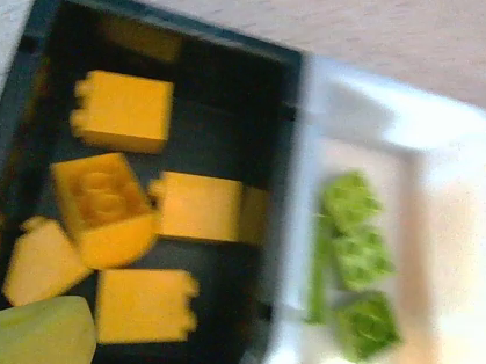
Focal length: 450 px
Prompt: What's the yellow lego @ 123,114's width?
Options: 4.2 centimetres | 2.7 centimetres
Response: 4.2 centimetres

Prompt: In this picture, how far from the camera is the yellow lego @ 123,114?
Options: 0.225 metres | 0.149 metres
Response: 0.225 metres

